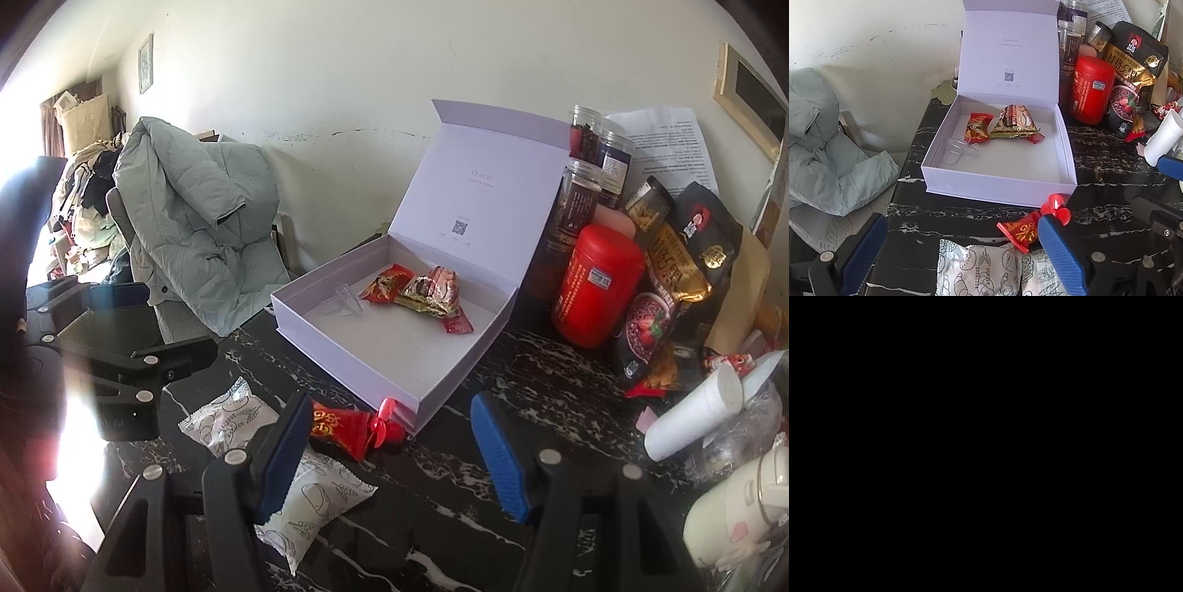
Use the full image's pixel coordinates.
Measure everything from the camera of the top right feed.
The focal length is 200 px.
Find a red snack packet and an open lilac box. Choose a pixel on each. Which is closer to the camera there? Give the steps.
Red snack packet: at (977, 125), depth ≈ 39.3 cm
Open lilac box: at (1063, 140), depth ≈ 32.6 cm
Comparison: 32.6 < 39.3
Answer: open lilac box
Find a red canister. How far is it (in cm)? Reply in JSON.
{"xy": [1091, 88], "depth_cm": 35.7}
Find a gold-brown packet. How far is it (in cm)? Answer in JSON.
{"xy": [1013, 122], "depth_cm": 37.7}
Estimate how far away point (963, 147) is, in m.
0.361
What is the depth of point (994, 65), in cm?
40.5
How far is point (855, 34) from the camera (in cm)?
51.6
